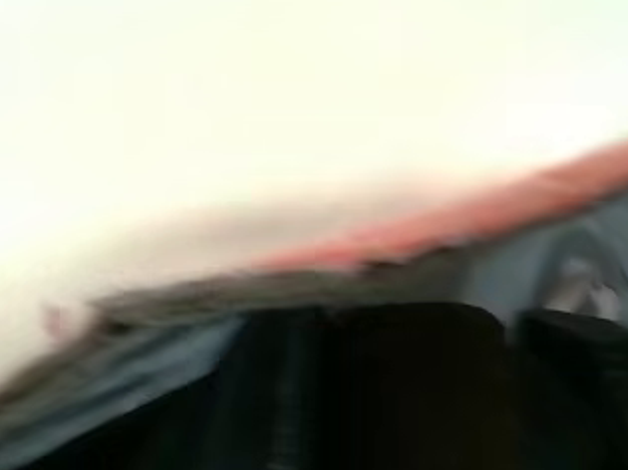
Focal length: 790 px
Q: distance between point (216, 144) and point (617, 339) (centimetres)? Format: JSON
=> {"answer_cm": 6.7}
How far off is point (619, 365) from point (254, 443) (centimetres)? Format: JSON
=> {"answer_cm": 3.8}
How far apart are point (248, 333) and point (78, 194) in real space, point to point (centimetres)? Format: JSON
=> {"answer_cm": 4.8}
